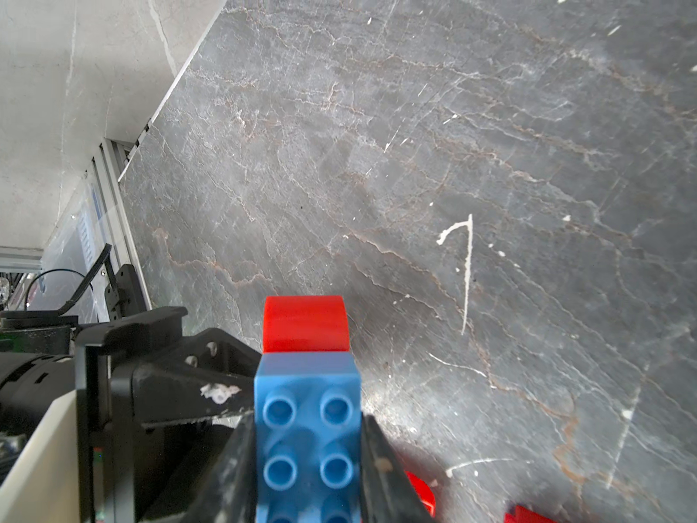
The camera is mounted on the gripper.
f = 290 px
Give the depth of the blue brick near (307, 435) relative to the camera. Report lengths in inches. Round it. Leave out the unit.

3

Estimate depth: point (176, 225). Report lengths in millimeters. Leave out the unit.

324

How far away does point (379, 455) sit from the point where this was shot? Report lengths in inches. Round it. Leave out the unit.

3

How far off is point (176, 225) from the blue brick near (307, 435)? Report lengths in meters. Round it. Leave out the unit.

0.32

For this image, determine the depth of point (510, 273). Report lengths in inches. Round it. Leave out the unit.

7

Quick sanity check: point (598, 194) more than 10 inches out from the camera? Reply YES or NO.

NO.

